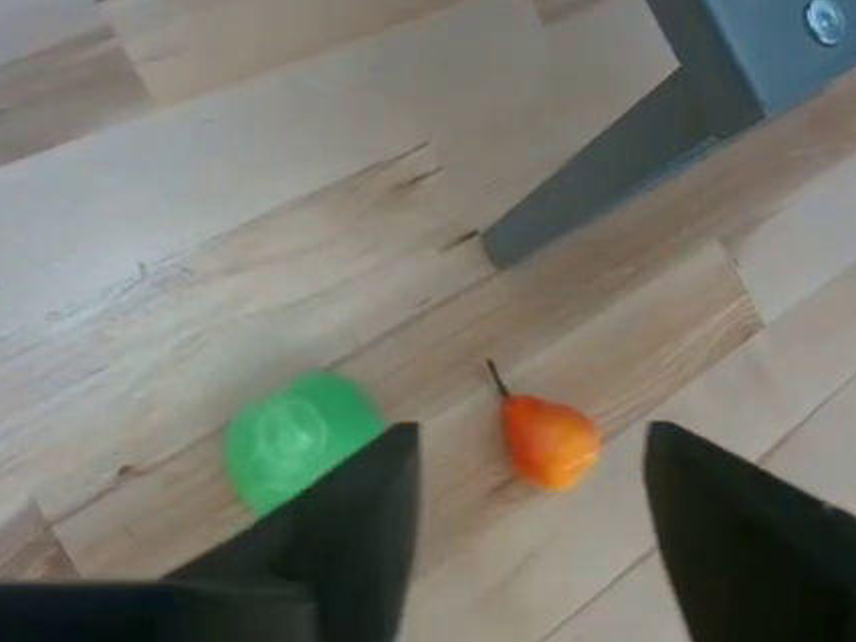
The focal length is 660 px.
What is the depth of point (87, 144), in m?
0.198
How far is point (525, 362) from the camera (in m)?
0.241
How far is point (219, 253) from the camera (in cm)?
20.8
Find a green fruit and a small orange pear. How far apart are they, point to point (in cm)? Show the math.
Green fruit: at (299, 437), depth ≈ 18.9 cm
Small orange pear: at (546, 439), depth ≈ 21.3 cm
Difference in the image plane ≈ 7.4 cm
Depth difference = 21.3 - 18.9 = 2.4 cm
Total distance = √(difference in the image plane² + depth difference²) = √(7.4² + 2.4²) = 7.8 cm
